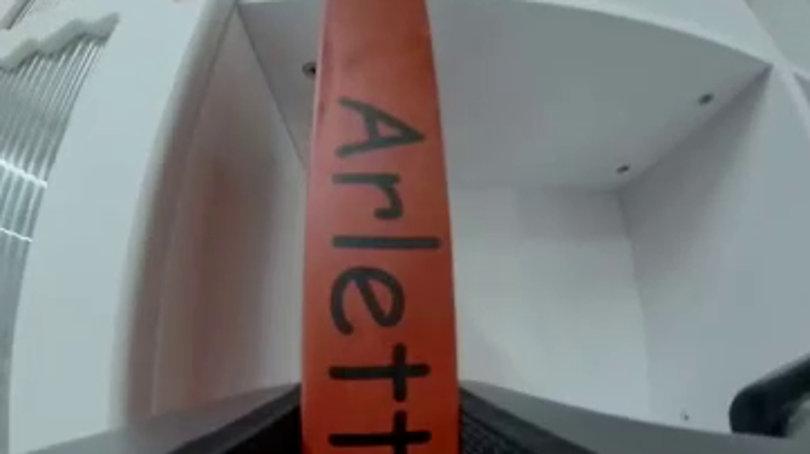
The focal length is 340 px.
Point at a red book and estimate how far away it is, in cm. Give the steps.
Position in the image: (374, 224)
Edges: (303, 352), (455, 352)
Size in pixels = 455 - 303 = 152 px
True size: about 4.5 cm
Distance from the camera = focal length * true size / size in pixels = 340 * 4.5 / 152 = 10.1 cm
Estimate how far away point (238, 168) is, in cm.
18.4
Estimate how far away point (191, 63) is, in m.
0.127
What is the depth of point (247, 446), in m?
0.071
